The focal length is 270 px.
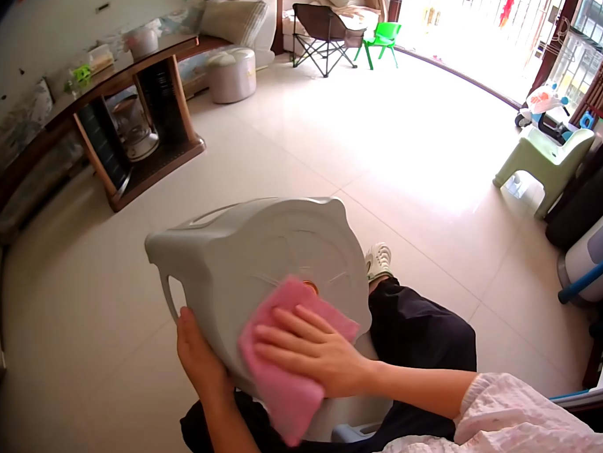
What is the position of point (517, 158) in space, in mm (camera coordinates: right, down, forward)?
(1098, -386, 1056)

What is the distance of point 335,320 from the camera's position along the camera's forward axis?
1.130 feet

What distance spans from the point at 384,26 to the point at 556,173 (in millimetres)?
1777

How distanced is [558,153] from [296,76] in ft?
6.784

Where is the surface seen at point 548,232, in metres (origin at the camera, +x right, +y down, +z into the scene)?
(1.290, 0.005, 0.993)

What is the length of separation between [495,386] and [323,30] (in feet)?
7.090

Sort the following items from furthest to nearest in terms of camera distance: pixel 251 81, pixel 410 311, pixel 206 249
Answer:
pixel 251 81 → pixel 410 311 → pixel 206 249

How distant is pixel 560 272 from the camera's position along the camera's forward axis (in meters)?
0.852

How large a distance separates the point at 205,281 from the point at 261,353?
0.094 meters

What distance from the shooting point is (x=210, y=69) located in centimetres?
153.3

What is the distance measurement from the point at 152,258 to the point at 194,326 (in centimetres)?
19.2

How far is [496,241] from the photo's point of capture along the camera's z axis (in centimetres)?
101.2

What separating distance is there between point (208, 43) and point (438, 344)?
8.046 feet

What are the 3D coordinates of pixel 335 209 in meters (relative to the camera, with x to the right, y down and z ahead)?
(0.045, -0.023, 0.363)

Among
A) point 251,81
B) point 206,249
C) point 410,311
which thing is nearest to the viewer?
point 206,249

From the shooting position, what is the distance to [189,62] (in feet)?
5.138

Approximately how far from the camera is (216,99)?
1.711m

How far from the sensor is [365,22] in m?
2.165

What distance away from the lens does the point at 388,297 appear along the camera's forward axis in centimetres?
74.2

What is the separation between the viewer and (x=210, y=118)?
1.633 metres

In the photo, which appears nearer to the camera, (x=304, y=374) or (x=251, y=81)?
(x=304, y=374)

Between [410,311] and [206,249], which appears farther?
[410,311]
